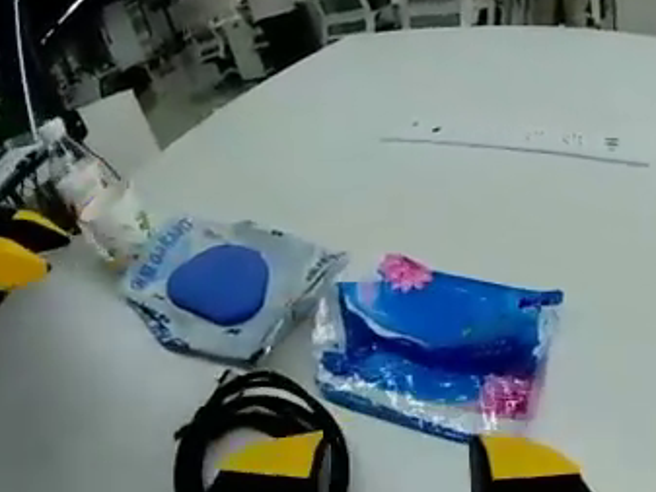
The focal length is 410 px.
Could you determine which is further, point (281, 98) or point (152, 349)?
point (281, 98)

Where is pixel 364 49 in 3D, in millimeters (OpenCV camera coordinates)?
(73, -449, 863)

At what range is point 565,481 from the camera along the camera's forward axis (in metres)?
0.069

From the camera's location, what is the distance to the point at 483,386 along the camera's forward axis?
200 millimetres

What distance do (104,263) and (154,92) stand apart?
15.945 ft

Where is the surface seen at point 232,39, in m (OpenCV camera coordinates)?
(-1.027, -2.061, 3.721)

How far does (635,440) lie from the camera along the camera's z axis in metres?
0.148

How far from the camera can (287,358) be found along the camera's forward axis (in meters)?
0.268

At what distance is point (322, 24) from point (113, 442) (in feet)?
9.753

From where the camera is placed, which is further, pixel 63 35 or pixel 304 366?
pixel 63 35

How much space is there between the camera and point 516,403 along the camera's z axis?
0.186m

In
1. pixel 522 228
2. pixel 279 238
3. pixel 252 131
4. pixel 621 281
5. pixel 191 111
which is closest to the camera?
pixel 621 281

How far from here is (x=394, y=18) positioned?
2.836m

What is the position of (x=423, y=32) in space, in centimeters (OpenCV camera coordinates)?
(21.8, -52.4, 88.6)

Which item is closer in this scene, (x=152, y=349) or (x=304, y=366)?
(x=304, y=366)

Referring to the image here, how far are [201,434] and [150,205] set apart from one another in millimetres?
394

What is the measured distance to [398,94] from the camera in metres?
0.581

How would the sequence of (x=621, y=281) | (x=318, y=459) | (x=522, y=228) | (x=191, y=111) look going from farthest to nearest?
(x=191, y=111)
(x=522, y=228)
(x=621, y=281)
(x=318, y=459)

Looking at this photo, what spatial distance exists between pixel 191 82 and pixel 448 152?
4770mm

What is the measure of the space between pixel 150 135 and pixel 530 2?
2.612 metres

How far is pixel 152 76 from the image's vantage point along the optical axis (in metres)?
4.463

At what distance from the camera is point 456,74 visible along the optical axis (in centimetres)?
59.1

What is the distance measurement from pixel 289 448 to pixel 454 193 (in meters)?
0.300
